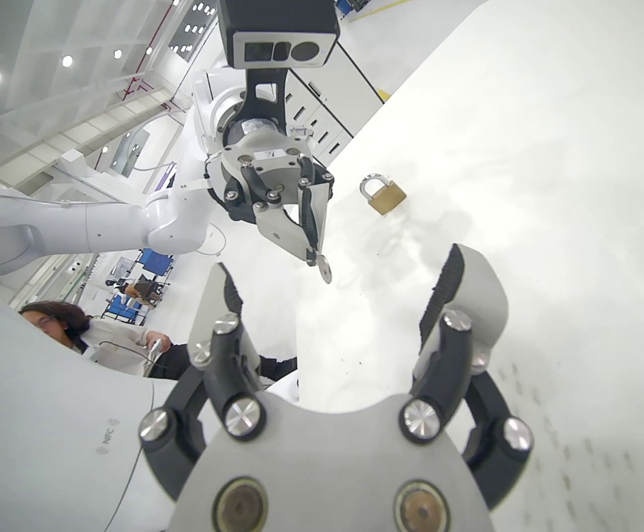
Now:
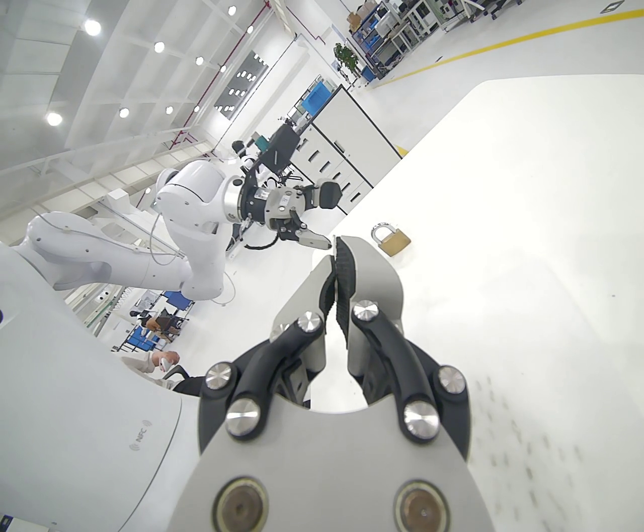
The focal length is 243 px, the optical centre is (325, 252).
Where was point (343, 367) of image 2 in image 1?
[332, 342]
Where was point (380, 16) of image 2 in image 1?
out of view
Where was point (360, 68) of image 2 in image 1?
[335, 1]
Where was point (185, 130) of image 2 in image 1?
[138, 76]
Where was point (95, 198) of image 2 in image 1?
[48, 162]
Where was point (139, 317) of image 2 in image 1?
[116, 286]
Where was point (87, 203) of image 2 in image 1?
[40, 168]
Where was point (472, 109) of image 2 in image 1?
[476, 32]
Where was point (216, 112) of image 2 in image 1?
[171, 53]
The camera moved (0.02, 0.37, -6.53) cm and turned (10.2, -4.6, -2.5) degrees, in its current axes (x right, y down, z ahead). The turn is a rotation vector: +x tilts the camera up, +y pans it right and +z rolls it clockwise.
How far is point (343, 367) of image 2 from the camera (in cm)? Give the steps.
Match in image 1: (332, 342)
Lens distortion: small
Without the rotation = (332, 342) rotated by (-10.2, 4.6, 2.5) degrees = (348, 397)
Shift in y = 397 - 367 = 30 px
Pixels from centre = 397 - 252 = 145 px
Depth = (focal length * move down - pixels from centre * move ahead) / shift = (243 * 0.37 - 145 * (-6.53)) / 30 = (89.91 - (-946.85)) / 30 = 1036.76 / 30 = 34.6 cm
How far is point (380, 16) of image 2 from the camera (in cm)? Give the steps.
Match in image 1: out of view, so can't triangulate
Estimated depth ~ 492.1 cm
